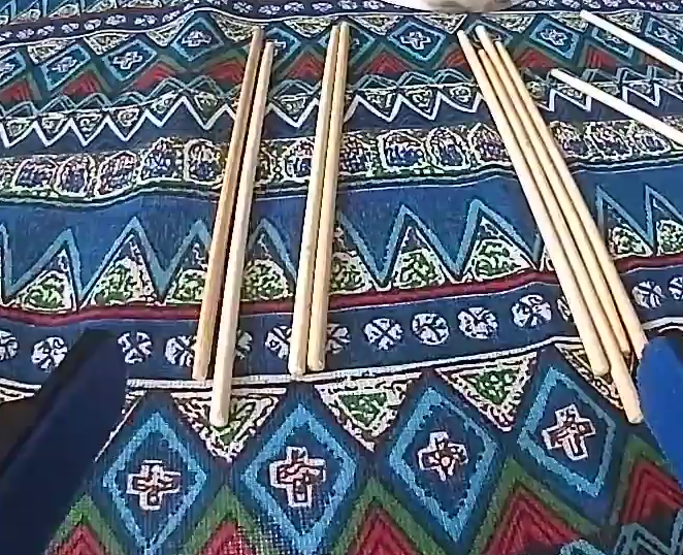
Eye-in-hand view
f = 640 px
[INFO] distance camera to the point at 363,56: 29.0 centimeters
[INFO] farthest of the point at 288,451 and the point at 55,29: The point at 55,29
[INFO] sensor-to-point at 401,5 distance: 32.6 centimeters
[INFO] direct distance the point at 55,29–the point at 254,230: 20.5 centimeters
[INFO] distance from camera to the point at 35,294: 19.6 centimeters
